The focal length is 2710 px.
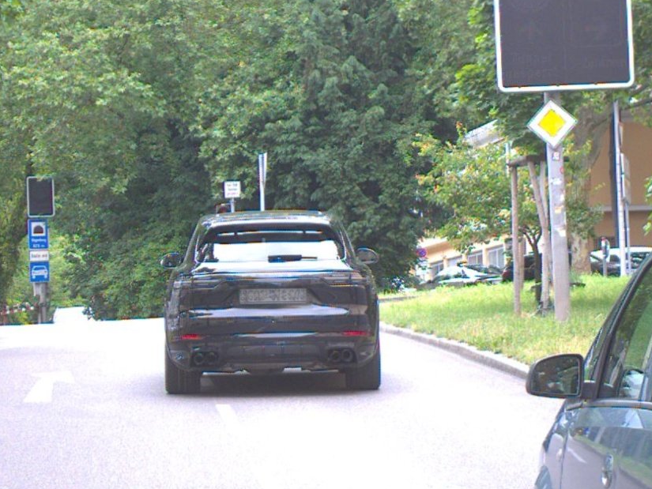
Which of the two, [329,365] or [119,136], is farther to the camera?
[119,136]

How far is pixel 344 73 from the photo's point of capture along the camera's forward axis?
6885 cm

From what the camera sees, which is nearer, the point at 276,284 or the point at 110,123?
the point at 276,284

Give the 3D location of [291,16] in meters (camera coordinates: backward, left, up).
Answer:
(-70.18, 0.90, 5.85)

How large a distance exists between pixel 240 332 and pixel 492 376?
443cm

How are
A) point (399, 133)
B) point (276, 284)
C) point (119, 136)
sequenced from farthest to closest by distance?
point (119, 136) → point (399, 133) → point (276, 284)

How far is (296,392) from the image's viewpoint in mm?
25415

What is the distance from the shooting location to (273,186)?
69911mm

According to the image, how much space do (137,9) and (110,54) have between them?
2932mm

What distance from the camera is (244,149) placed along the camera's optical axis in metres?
69.9

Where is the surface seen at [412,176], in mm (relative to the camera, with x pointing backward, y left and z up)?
(-68573, -2198, 1701)

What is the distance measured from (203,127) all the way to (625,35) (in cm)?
4510

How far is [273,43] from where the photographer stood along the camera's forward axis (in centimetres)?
7358

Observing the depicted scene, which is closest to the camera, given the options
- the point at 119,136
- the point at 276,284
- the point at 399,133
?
the point at 276,284

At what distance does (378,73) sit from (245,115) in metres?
4.35

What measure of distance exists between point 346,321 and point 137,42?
1912 inches

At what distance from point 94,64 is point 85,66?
2.14 feet

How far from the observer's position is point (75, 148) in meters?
71.5

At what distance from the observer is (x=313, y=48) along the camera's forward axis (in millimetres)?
70110

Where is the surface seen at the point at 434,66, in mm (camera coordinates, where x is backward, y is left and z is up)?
(-70376, -2807, 4583)

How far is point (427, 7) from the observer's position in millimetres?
66948

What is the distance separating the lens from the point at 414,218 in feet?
227
